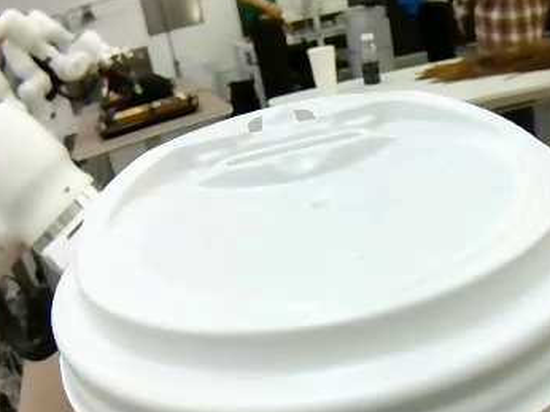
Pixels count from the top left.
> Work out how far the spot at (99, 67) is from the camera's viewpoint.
Depth: 2194 mm.
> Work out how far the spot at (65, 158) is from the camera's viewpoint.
Depth: 510 mm.
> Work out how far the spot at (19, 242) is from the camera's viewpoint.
Depth: 518 mm.
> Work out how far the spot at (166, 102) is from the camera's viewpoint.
Depth: 2245 mm.
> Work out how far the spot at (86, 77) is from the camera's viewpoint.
Depth: 2191 mm.
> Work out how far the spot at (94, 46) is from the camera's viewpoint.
Depth: 2168 mm.
